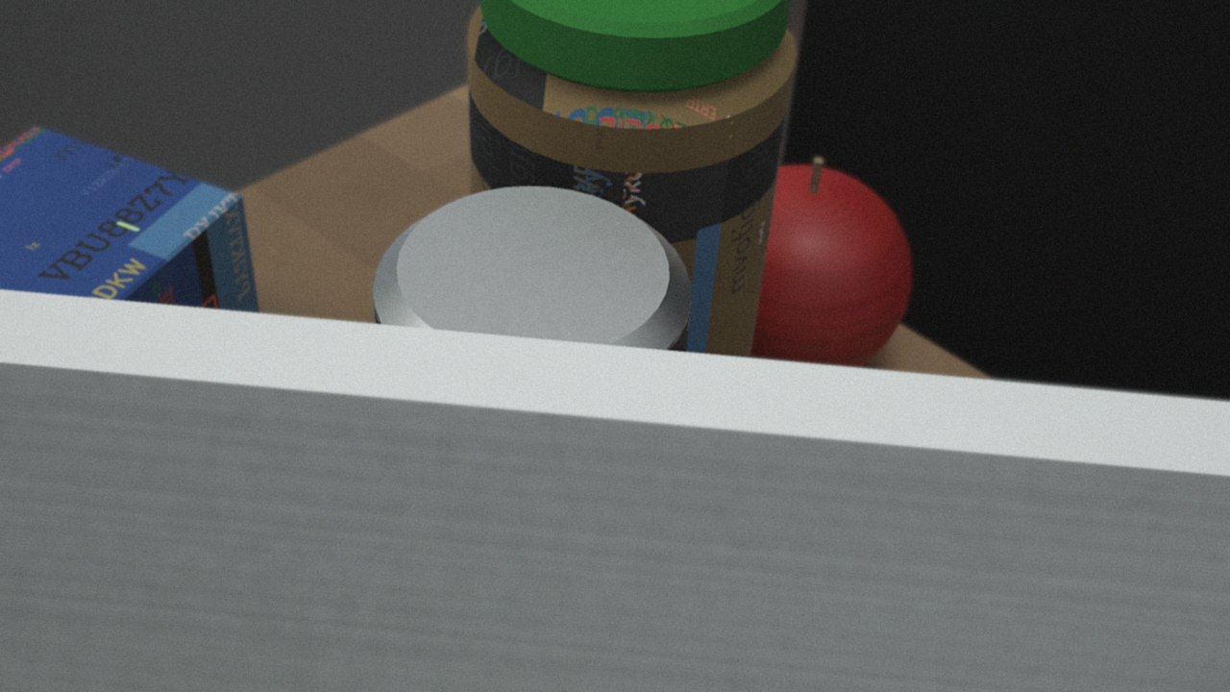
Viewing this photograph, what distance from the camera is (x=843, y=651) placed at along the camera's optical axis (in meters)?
0.189

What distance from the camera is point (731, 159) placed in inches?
11.41

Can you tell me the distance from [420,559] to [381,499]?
0.038 feet

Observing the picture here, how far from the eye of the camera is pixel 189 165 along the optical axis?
166.6 centimetres

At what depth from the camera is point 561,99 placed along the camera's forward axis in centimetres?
27.9

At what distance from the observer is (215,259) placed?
354 mm

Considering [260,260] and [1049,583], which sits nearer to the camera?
[1049,583]

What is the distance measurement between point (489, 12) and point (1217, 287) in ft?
1.400

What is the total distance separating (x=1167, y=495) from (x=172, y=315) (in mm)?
117

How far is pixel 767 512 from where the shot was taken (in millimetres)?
173

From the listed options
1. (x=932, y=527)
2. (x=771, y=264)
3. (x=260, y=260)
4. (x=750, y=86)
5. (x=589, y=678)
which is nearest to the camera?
(x=932, y=527)

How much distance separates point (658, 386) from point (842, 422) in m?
0.021

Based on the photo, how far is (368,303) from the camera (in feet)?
1.435

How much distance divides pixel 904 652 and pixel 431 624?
0.202 ft

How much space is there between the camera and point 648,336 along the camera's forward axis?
0.761ft

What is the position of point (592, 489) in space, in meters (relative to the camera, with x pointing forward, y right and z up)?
(0.172, -0.003, -0.017)

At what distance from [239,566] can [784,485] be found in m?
0.071

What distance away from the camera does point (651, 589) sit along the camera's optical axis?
18.4 cm

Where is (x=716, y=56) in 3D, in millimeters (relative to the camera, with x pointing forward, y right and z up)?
(274, 19, 54)

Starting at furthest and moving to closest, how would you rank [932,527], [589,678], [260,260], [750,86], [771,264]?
[260,260]
[771,264]
[750,86]
[589,678]
[932,527]

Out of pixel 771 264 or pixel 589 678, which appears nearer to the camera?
pixel 589 678

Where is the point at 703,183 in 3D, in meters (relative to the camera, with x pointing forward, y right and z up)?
(0.290, 0.018, 0.032)
